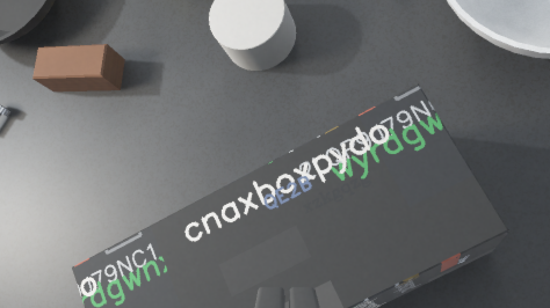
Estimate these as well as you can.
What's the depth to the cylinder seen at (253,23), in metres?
About 0.386 metres from the camera.
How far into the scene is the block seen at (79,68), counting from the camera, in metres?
Looks like 0.419 metres.
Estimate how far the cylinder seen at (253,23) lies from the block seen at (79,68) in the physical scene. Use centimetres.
That's roughly 13.0 centimetres.
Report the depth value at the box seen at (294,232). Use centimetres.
Somewhere near 29.4 centimetres.
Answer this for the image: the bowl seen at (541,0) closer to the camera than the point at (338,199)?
No
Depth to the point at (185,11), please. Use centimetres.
About 44.4 centimetres from the camera.
